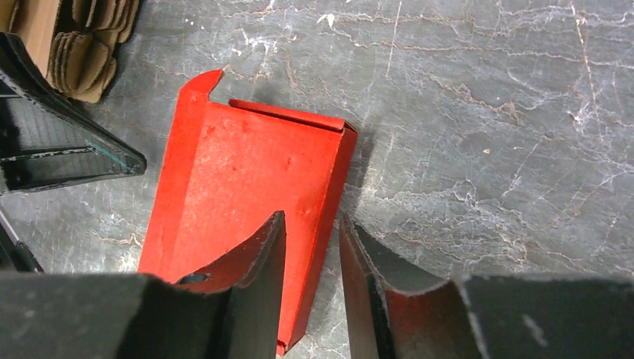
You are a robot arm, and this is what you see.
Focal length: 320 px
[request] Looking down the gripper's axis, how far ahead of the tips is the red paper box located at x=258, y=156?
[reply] 44 mm
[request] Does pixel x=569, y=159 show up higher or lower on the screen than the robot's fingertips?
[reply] higher
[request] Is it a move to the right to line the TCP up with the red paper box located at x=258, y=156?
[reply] no
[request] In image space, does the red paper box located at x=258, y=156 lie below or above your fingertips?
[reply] above
